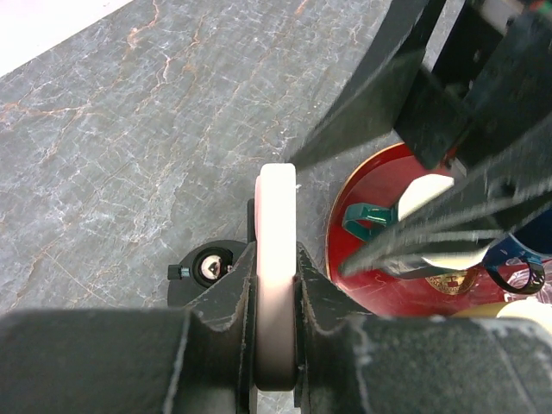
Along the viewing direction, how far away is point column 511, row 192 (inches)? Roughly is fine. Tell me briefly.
Point column 511, row 192 sits 5in from the camera.
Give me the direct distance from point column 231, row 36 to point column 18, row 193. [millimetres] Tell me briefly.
Measured point to point, point column 231, row 36 and point column 18, row 193 are 325mm apart.
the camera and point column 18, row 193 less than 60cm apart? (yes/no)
yes
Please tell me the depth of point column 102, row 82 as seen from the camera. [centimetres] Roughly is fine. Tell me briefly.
In this image, the depth of point column 102, row 82 is roughly 42cm.
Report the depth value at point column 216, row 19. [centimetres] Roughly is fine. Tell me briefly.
Point column 216, row 19 has a depth from the camera of 47cm.
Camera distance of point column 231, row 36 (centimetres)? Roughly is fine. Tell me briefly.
In this image, the depth of point column 231, row 36 is roughly 46cm.
